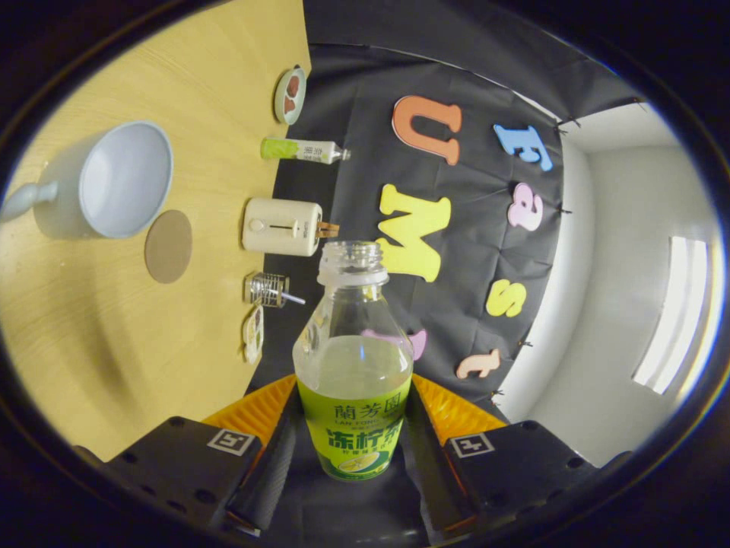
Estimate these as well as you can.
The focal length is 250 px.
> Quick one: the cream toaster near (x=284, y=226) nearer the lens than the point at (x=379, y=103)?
Yes.
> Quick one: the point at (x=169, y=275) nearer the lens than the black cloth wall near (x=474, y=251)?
Yes.
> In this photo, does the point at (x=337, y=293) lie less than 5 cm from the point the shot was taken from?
No.
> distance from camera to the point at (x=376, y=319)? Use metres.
Depth: 0.108 m.
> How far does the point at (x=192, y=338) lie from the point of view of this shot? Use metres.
I'd estimate 0.373 m.
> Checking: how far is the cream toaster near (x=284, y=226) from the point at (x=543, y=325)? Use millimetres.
I'd say 1458 mm.
